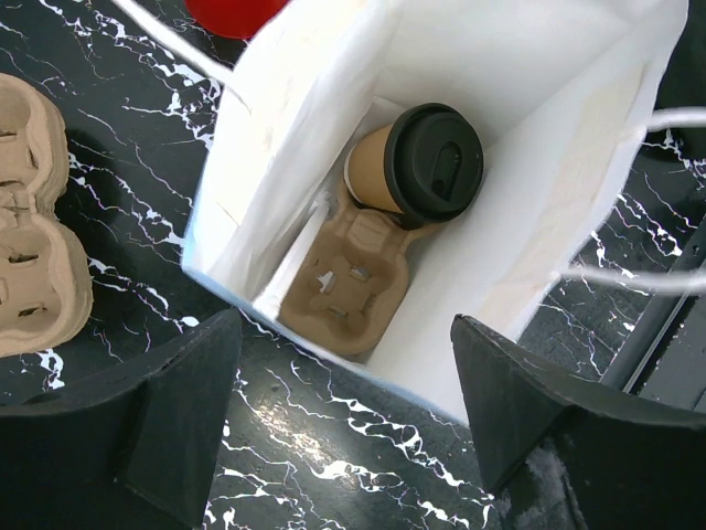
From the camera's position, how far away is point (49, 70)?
39.4 cm

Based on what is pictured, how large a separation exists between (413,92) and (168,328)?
0.965ft

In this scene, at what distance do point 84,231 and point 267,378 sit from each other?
0.703ft

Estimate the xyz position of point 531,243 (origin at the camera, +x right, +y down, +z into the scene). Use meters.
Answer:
(0.091, -0.013, 0.221)

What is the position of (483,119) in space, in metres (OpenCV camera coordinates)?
(0.097, -0.112, 0.321)

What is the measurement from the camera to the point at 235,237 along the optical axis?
6.59 inches

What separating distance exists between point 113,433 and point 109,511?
0.015m

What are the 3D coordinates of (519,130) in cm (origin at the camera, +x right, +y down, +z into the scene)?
(11.5, -9.7, 30.0)

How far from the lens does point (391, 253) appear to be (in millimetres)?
376

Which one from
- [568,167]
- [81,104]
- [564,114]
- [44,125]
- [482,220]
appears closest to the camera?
[568,167]

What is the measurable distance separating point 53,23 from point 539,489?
0.524 meters

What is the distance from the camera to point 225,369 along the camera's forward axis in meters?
0.131

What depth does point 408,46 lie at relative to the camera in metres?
0.283

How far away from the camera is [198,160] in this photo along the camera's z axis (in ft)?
1.338

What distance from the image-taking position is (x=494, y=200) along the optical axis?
0.291m

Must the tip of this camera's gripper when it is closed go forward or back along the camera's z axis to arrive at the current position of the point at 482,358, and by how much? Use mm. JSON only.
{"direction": "back", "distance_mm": 32}

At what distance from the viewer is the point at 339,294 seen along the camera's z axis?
40.7 centimetres

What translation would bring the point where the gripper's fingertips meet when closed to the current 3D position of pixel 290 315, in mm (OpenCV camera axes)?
(-52, 20, 217)

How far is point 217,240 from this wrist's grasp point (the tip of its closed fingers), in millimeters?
56

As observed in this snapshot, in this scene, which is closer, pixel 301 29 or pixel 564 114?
pixel 301 29

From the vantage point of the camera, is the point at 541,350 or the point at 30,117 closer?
the point at 30,117

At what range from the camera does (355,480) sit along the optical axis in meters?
0.406

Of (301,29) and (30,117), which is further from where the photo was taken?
(30,117)

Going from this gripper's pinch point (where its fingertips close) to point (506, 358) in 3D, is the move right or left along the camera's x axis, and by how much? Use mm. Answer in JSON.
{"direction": "right", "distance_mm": 38}

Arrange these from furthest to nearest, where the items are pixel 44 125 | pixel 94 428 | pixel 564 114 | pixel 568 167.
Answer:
pixel 44 125
pixel 564 114
pixel 568 167
pixel 94 428

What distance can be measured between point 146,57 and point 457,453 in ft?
1.603

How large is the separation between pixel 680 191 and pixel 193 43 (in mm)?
548
